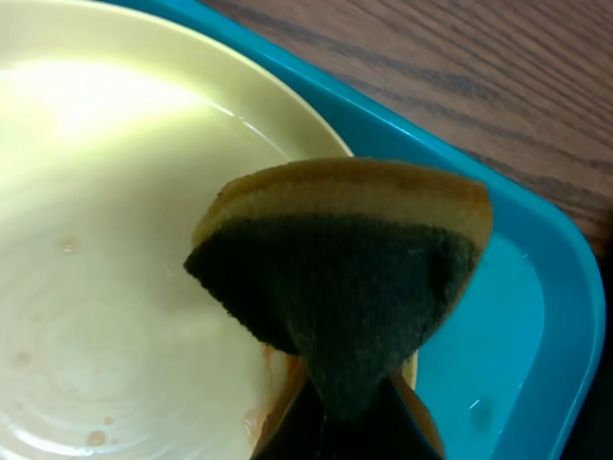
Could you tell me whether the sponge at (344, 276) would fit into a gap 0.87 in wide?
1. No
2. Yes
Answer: 1. No
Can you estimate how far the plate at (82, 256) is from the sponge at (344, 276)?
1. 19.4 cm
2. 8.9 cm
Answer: 2. 8.9 cm
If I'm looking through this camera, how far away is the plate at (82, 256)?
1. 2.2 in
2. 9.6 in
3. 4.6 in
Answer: 3. 4.6 in
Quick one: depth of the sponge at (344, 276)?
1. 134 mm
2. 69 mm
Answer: 2. 69 mm
